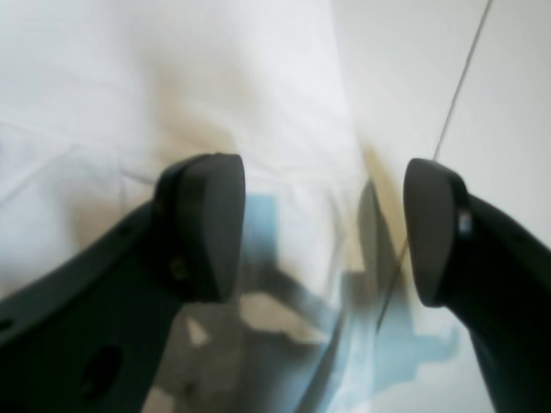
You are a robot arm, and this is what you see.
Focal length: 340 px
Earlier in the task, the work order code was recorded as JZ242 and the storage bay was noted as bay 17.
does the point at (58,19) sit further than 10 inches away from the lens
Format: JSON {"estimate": false}
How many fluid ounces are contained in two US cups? Two US cups contain 16 US fluid ounces.
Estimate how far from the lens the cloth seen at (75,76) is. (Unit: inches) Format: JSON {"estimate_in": 5.6}
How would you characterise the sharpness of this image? Soft and somewhat blurred.
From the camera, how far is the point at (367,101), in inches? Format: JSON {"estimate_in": 5.7}
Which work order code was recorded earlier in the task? The recorded work order code was JZ242.
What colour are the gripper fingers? Black.
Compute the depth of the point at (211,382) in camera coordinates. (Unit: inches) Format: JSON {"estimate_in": 5.9}
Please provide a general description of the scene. Two dark gripper fingers extend into the view from the lower corners, above a pale, creased fabric. The fabric lies on a light surface marked by a thin dark line, and shadows fall across the lower part of the scene.
